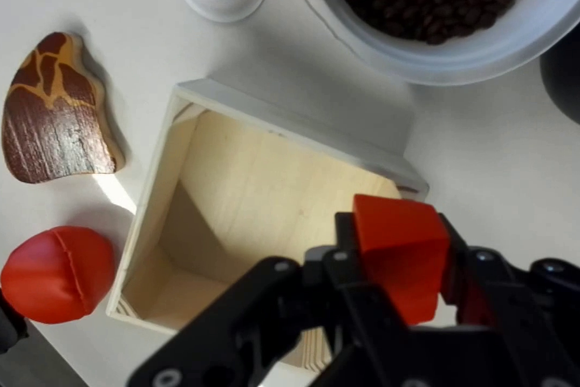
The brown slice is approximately 63 millimeters in width.
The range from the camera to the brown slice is 229 millimeters.
